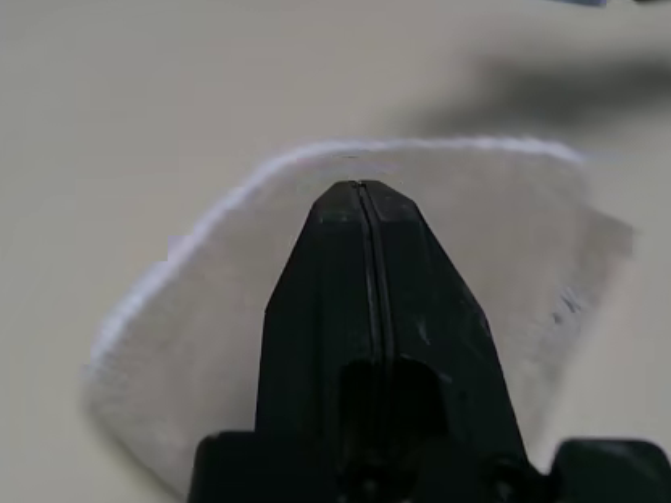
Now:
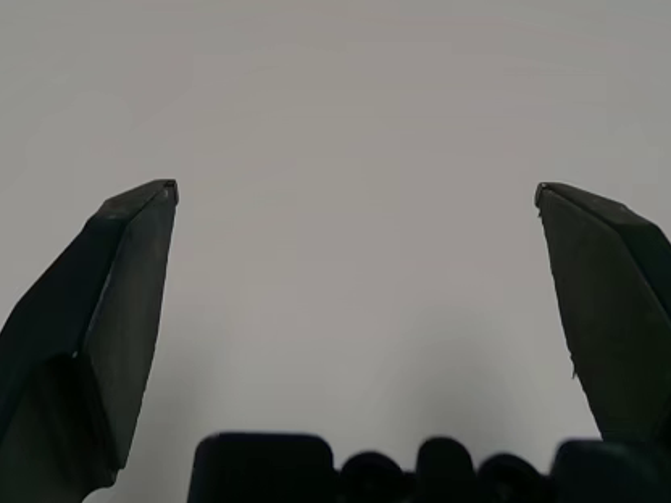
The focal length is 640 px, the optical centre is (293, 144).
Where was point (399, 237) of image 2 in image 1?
hidden
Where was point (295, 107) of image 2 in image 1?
hidden
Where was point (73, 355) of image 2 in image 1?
on the gripper
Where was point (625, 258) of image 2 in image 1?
on the gripper
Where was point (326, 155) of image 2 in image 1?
hidden
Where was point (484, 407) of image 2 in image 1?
out of view
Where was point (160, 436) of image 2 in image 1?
out of view
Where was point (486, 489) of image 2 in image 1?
on the gripper
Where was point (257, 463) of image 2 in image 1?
on the gripper
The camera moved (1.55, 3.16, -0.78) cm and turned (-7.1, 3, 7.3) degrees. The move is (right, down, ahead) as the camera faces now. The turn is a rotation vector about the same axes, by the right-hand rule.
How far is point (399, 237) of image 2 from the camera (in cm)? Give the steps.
In image 1: hidden, so can't triangulate
Depth: about 21.8 cm
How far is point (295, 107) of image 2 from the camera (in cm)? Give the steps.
In image 1: hidden, so can't triangulate
Depth: about 27.0 cm
